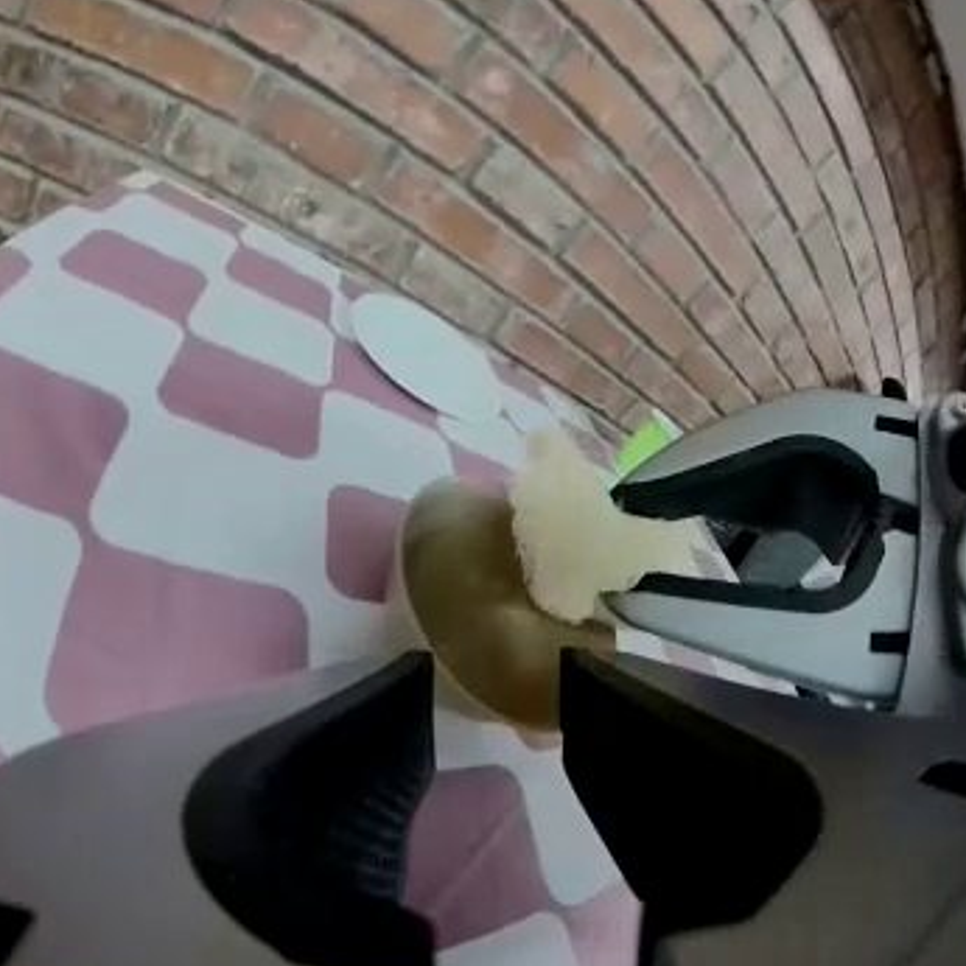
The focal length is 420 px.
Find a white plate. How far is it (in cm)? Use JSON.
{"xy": [421, 351], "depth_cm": 37.0}
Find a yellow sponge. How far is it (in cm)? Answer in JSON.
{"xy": [581, 550], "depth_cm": 14.0}
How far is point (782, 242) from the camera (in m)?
0.467
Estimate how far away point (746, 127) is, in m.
0.358
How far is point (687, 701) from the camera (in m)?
0.062
